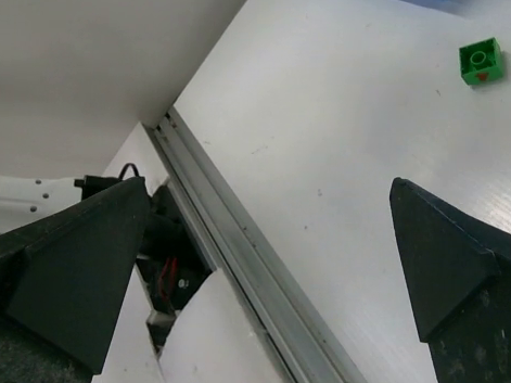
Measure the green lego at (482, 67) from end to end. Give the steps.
Physical size ≈ 3.6 cm
Edges: (476, 44), (486, 81)
Size in the image = √((486 − 476)² + (81 − 44)²) = 38 px
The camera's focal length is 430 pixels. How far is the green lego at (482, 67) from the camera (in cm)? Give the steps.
Depth = focal length × physical size / size in the image = 430 × 3.6 / 38 = 40.7 cm
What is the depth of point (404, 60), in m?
0.458
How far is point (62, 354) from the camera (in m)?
0.094
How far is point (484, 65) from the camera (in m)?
0.374
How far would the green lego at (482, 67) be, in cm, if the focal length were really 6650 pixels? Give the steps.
Depth = focal length × physical size / size in the image = 6650 × 3.6 / 38 = 630.0 cm
